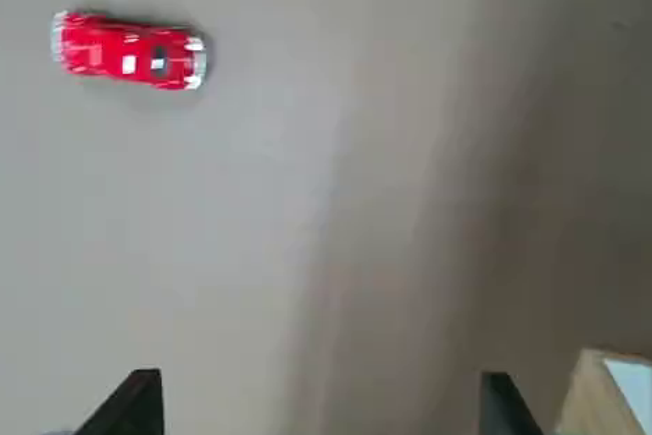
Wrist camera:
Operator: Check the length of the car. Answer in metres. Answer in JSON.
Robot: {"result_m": 0.115}
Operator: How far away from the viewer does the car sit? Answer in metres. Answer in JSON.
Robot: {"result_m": 0.391}
